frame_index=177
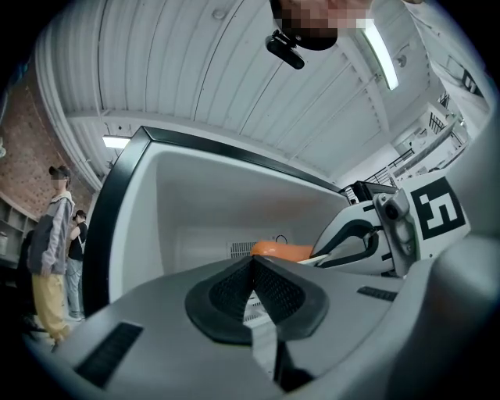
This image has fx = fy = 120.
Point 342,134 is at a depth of 1.82 metres.
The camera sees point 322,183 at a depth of 0.20 metres.
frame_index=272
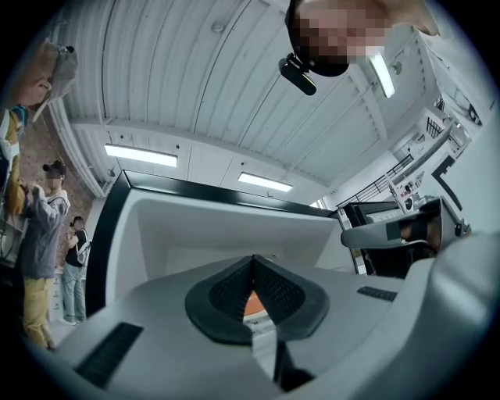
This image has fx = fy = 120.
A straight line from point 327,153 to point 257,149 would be 1.49 metres long.
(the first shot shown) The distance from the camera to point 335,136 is 1.88 metres.
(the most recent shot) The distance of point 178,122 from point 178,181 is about 1.85 metres.
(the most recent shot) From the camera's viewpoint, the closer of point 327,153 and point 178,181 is point 178,181.
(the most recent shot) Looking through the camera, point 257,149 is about 1.92 metres away.
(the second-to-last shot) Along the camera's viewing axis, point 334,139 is 1.94 metres out.
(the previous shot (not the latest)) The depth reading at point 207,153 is 0.10 metres.
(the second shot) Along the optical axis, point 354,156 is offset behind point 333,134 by 0.47 metres.
